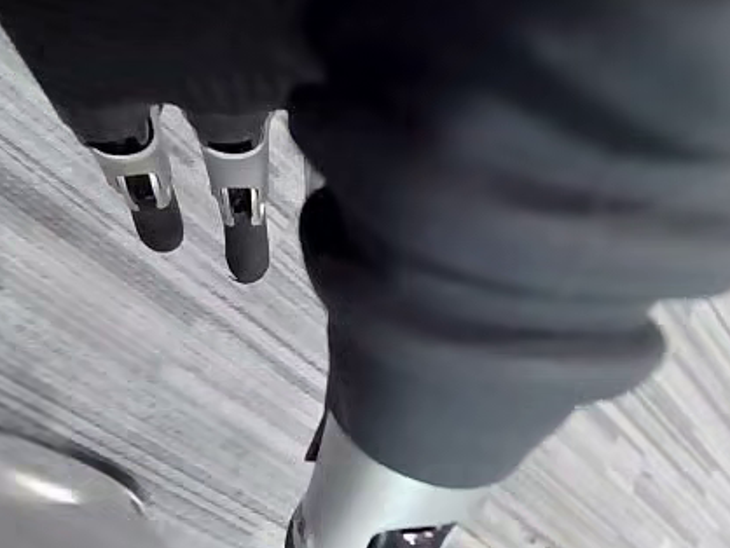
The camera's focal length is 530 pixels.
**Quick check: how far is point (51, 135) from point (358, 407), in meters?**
0.520

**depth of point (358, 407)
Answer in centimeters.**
9.4

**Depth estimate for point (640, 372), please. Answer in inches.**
3.5

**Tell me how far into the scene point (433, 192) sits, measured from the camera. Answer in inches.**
2.5

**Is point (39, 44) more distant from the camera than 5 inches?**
no

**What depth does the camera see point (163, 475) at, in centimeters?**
51.8

